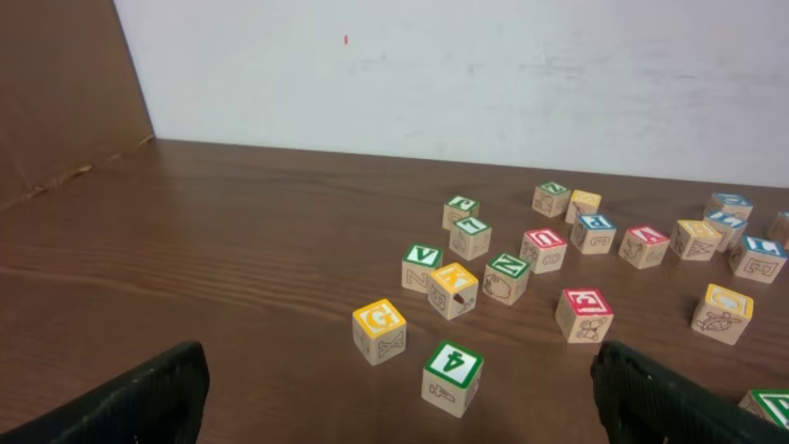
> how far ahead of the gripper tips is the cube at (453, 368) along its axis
4.6in
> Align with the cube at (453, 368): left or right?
right
